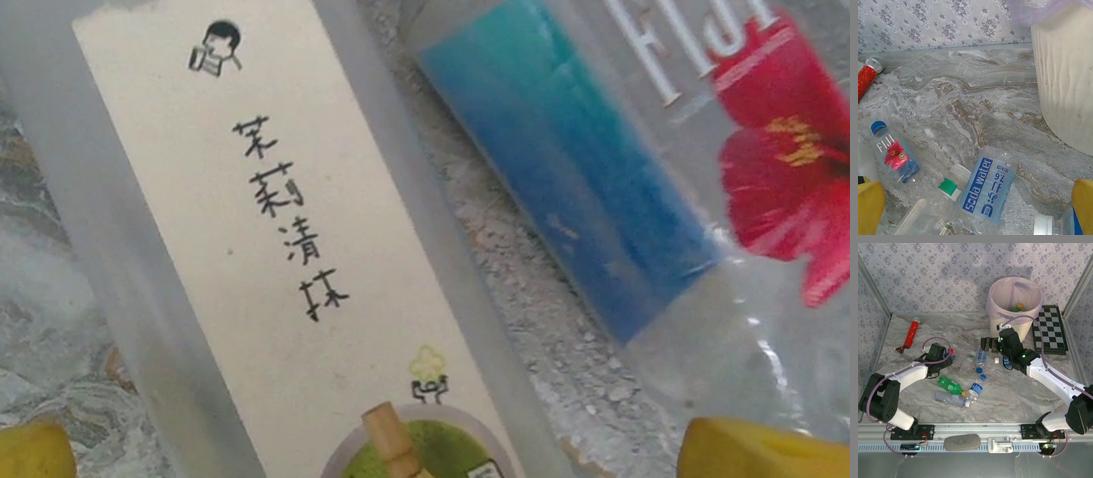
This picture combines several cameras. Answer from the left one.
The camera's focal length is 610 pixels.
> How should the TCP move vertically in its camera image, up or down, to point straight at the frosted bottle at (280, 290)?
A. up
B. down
A. up
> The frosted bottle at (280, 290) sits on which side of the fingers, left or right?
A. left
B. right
A. left
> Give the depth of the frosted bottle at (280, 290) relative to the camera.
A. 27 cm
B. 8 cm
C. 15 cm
B. 8 cm
